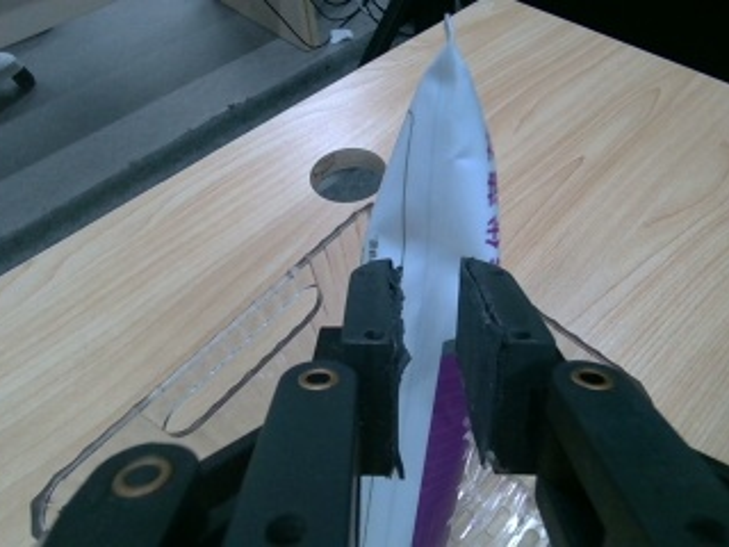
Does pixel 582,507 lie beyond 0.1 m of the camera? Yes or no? No
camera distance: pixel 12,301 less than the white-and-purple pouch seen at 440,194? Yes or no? No
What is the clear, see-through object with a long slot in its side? It is a clear plastic basket or tray.
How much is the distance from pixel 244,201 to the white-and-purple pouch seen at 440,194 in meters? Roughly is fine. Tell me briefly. That's roughly 0.24 m.
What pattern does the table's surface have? Light wood grain
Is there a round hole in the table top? Yes, there is a round hole in the table top.
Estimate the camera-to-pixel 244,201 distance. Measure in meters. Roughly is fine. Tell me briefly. The camera is 0.31 m from pixel 244,201.
